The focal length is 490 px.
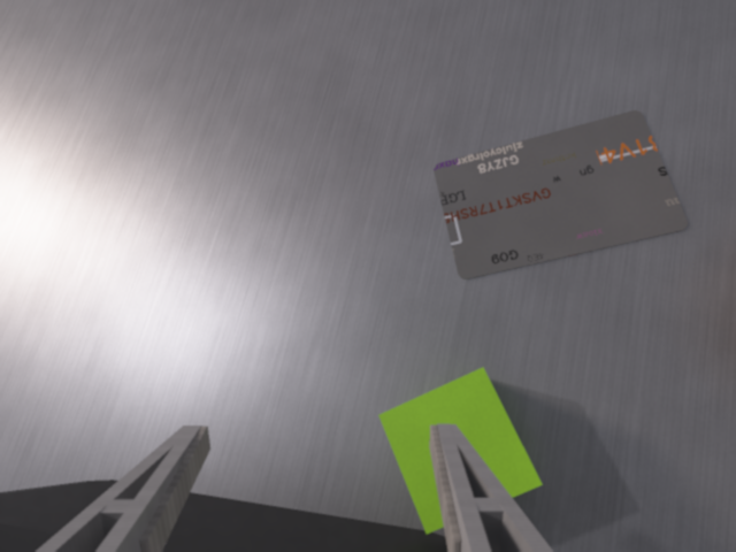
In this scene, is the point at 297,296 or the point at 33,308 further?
the point at 33,308

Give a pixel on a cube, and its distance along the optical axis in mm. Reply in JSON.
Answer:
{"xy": [477, 424], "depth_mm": 146}

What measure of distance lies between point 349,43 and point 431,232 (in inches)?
4.42

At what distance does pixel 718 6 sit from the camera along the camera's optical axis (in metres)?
0.204

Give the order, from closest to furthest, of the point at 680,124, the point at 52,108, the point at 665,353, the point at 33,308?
1. the point at 665,353
2. the point at 680,124
3. the point at 33,308
4. the point at 52,108

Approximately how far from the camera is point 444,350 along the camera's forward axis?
7.49 inches

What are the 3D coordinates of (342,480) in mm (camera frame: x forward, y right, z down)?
(185, -10, 77)

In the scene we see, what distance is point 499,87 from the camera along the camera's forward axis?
0.714 ft

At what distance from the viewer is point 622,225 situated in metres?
0.187

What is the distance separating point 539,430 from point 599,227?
8.0 centimetres

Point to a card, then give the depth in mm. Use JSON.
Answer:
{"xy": [557, 196], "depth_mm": 196}

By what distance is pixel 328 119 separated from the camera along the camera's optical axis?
0.235 meters

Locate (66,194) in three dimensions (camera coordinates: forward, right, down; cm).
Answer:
(26.2, -16.1, -4.3)

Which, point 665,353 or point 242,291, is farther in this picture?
point 242,291

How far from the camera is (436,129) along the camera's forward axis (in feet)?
0.719

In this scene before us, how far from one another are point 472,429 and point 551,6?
0.193 m

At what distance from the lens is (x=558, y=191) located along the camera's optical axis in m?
0.197

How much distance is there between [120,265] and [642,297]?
0.755 ft

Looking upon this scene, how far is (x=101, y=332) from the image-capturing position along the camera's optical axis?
23.1 centimetres
